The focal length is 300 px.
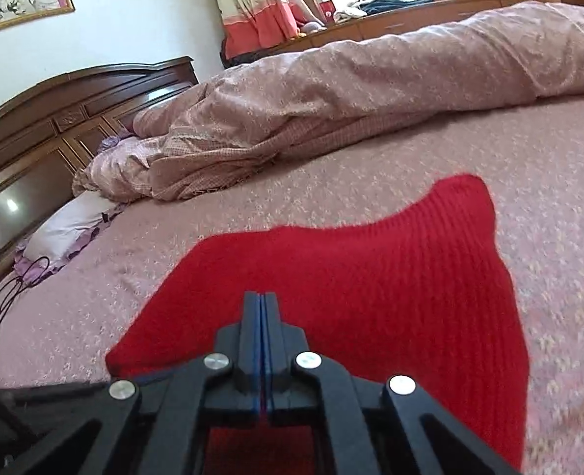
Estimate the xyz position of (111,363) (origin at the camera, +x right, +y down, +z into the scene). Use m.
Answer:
(-0.104, 0.077, 0.143)

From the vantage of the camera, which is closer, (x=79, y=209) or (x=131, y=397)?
(x=131, y=397)

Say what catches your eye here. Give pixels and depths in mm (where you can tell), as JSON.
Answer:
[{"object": "pillow", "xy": [70, 226], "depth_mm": 687}, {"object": "sweater", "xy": [365, 280]}, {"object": "dark wooden headboard", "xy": [36, 127], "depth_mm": 886}]

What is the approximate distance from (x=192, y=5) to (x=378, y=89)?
94.04 inches

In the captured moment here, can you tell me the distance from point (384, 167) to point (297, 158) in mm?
188

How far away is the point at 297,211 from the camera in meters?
0.389

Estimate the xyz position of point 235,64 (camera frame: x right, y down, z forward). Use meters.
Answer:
(-0.440, -1.442, 2.178)

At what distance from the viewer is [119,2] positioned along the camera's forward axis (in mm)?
1248

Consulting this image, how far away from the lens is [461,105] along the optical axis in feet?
1.369

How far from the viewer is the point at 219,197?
0.535 meters

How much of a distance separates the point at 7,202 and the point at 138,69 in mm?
1116

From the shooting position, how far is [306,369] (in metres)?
0.077

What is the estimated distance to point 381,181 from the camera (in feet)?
1.218

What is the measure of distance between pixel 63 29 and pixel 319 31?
1.786m

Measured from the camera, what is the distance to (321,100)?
461 millimetres

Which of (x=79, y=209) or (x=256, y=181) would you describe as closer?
(x=256, y=181)

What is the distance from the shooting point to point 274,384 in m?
0.075

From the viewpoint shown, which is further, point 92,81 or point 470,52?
point 92,81
